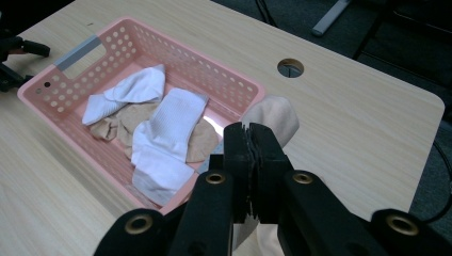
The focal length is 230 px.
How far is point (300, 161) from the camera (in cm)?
34.4
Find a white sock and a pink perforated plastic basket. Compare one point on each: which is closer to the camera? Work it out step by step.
White sock: at (162, 173), depth ≈ 33.0 cm
Pink perforated plastic basket: at (136, 48), depth ≈ 44.3 cm
Compare the depths: 33.0 < 44.3
Closer to the camera: white sock
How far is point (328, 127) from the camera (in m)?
0.370
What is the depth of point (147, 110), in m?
0.377
